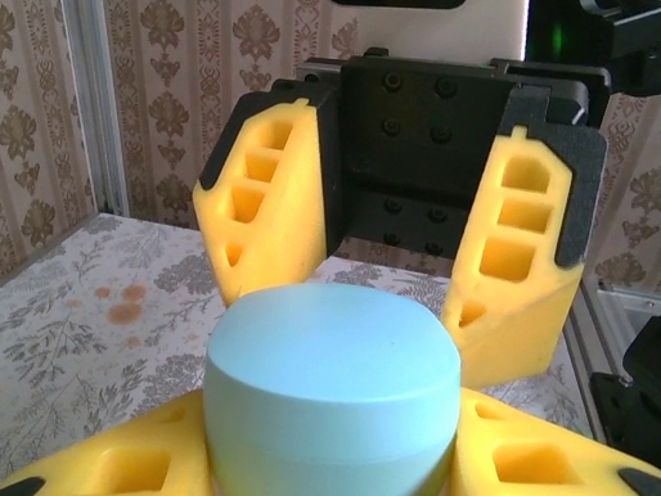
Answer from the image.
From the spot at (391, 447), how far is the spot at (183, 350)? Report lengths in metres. around 0.533 m
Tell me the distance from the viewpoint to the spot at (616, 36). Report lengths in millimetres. around 191 mm
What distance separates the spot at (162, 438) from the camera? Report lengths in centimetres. around 7.0 cm
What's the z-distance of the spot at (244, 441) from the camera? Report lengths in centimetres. around 6.3 cm
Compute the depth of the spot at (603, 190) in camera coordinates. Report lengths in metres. around 0.681 m
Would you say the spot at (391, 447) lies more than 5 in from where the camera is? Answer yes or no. no
